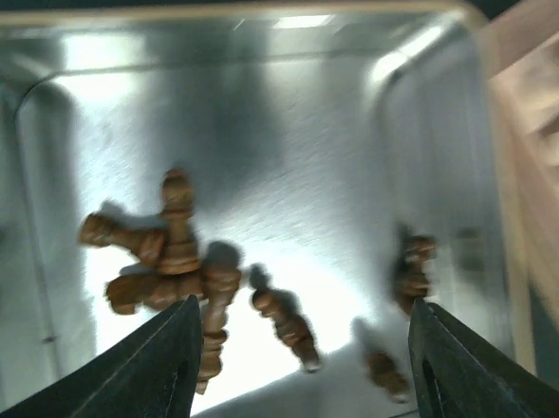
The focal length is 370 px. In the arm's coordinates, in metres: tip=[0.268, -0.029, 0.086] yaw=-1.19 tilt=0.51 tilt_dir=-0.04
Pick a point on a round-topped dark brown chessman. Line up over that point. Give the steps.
Round-topped dark brown chessman: at (100, 230)
Spot straight below the gripper: (270, 265)
Offset right in the picture ≈ -0.069 m
Offset up in the picture ≈ 0.019 m
Picture right, in the arm's axes = (cos(yaw), sin(yaw)) = (cos(-1.19), sin(-1.19)) = (0.372, -0.928)
Picture up, in the arm's axes = (-sin(yaw), cos(yaw)) = (0.928, 0.372)
Move = offset right × picture right + offset up × picture up = -0.069 × (0.372, -0.928) + 0.019 × (0.928, 0.372) = (-0.008, 0.071) m
Target = tip + move = (0.268, -0.029) + (-0.008, 0.071) = (0.260, 0.042) m
Length of the move = √((-0.008)² + 0.071²) = 0.071 m
Lined up before moving (within 0.02 m)? 0.071 ≥ 0.02, so no
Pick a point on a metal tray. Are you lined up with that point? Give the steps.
Metal tray: at (326, 124)
Spot straight below the gripper: (270, 265)
Offset right in the picture ≈ 0.027 m
Offset up in the picture ≈ 0.067 m
Picture right, in the arm's axes = (cos(yaw), sin(yaw)) = (cos(-1.19), sin(-1.19)) = (0.372, -0.928)
Picture up, in the arm's axes = (-sin(yaw), cos(yaw)) = (0.928, 0.372)
Move = offset right × picture right + offset up × picture up = 0.027 × (0.372, -0.928) + 0.067 × (0.928, 0.372) = (0.072, 0.000) m
Target = tip + move = (0.268, -0.029) + (0.072, 0.000) = (0.340, -0.029) m
Length of the move = √(0.072² + 0.000²) = 0.072 m
Lined up (within 0.02 m)? 0.072 ≥ 0.02, so no
